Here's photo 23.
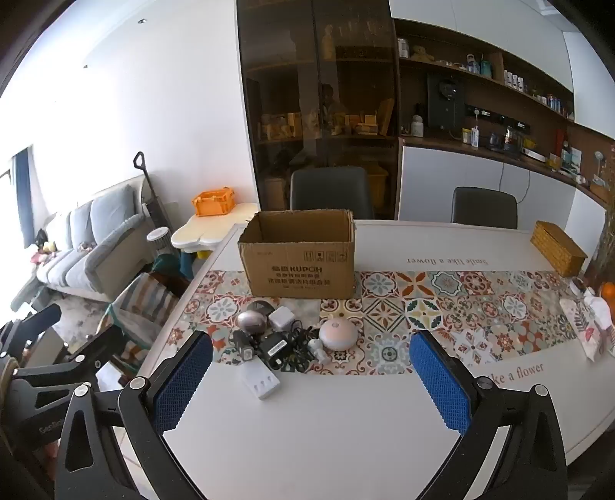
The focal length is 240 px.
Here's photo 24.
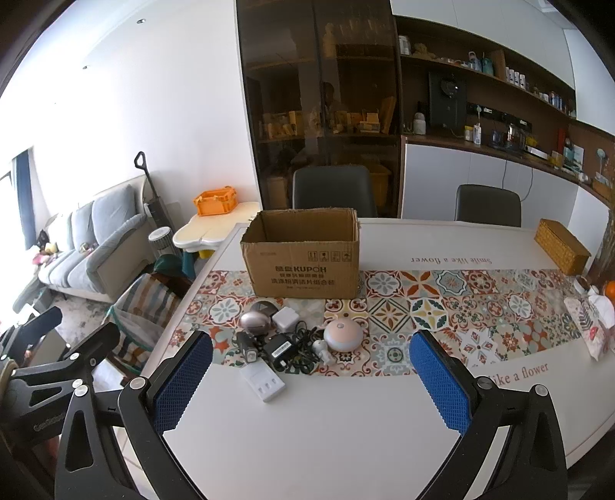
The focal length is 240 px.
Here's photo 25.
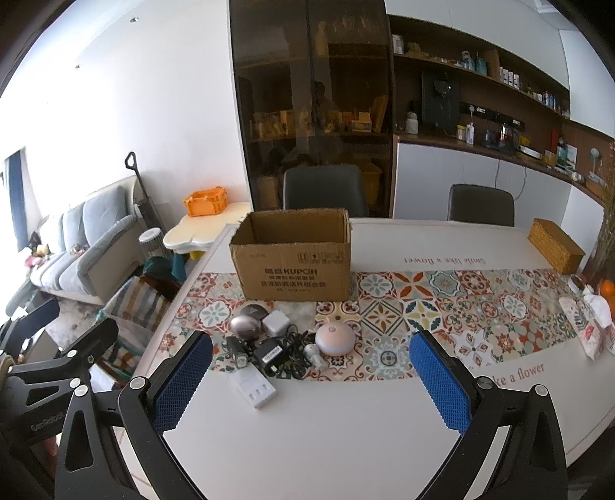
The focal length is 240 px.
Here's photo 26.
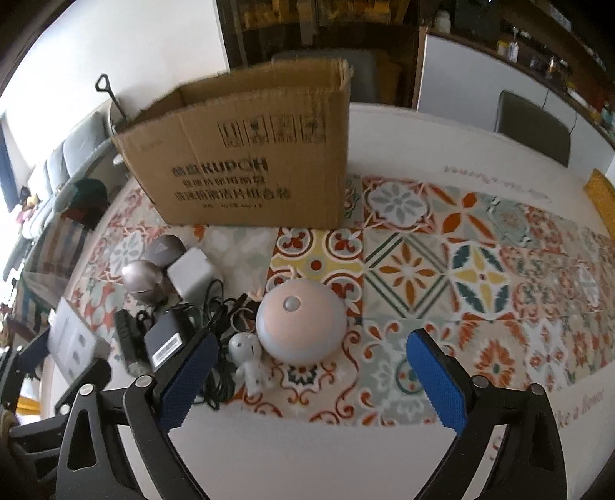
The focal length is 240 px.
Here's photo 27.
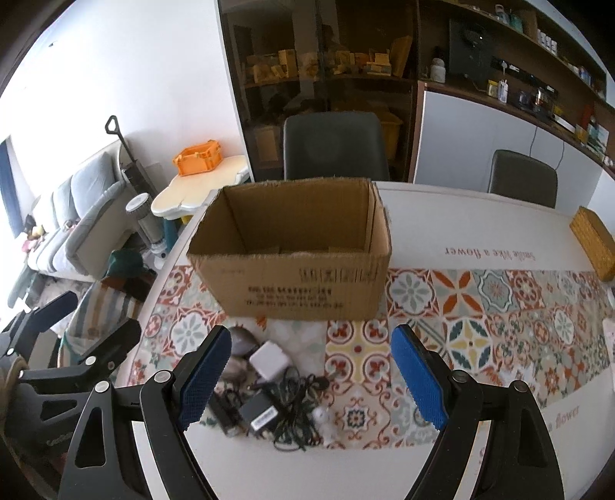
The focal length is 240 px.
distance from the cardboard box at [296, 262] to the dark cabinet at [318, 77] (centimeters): 102.7
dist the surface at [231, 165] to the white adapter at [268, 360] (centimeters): 132.3
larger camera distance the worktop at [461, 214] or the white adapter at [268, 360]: worktop
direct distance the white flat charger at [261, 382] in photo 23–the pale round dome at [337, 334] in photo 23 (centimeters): 15.6
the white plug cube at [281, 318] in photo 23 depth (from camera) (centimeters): 44.8
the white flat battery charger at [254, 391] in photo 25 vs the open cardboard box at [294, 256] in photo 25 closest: white flat battery charger
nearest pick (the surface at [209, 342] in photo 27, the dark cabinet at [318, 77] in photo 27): surface at [209, 342] in photo 27
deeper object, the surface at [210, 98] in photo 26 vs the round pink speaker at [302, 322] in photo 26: surface at [210, 98] in photo 26
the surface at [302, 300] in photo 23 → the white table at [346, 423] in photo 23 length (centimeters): 28.5
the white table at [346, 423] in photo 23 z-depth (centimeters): 29.8
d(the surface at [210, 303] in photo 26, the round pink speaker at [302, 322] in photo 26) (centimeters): 9.0
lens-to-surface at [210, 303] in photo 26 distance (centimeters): 19.7
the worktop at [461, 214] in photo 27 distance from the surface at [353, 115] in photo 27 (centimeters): 53.8
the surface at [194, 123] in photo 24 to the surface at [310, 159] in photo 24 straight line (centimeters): 100.1
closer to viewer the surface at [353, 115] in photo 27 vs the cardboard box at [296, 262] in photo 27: cardboard box at [296, 262] in photo 27
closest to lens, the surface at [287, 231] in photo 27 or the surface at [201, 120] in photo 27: surface at [287, 231] in photo 27
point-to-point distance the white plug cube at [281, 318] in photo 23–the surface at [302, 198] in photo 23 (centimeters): 75.2
